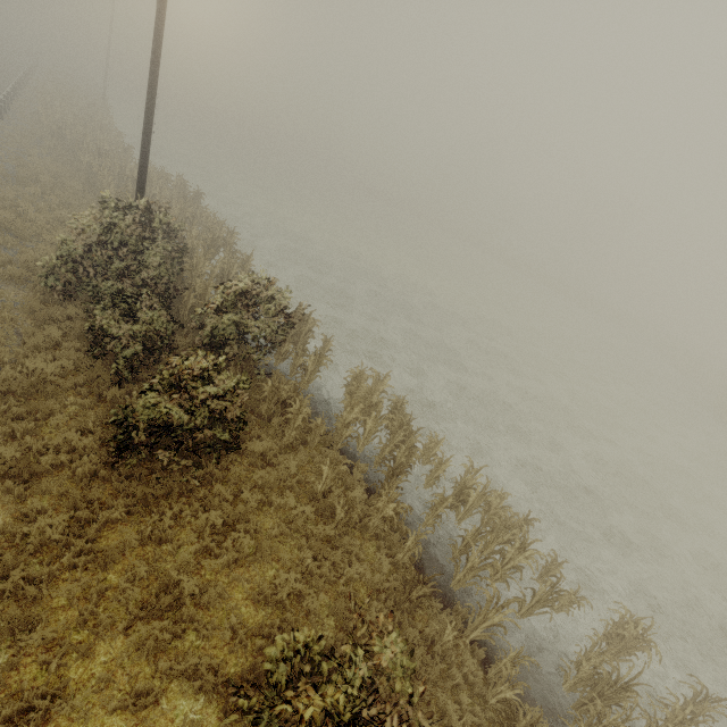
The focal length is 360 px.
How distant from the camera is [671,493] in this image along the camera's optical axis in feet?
57.7

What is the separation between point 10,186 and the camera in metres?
16.5

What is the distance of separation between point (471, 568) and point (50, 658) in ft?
25.4

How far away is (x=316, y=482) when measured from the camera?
913 cm

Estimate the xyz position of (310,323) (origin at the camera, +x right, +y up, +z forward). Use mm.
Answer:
(-2097, 1601, 14430)

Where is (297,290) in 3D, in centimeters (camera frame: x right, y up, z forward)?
(-376, 415, 2058)

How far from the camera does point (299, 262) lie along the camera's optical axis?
80.3 ft

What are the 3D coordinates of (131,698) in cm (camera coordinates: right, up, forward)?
(-339, -487, 530)

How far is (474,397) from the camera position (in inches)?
709

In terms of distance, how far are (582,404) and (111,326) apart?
24.5m

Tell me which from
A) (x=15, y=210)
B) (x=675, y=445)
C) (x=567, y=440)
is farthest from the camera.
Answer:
(x=675, y=445)

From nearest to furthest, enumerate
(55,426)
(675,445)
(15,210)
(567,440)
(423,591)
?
1. (423,591)
2. (55,426)
3. (15,210)
4. (567,440)
5. (675,445)

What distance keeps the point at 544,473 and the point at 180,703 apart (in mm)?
13792

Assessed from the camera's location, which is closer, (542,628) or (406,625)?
(406,625)

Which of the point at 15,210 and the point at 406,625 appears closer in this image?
the point at 406,625

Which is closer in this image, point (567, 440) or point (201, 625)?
point (201, 625)

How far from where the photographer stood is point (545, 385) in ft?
75.7

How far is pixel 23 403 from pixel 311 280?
642 inches

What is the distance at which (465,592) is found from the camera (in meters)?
8.92

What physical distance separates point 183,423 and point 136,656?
3.83 metres

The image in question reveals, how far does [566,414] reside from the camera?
2061cm
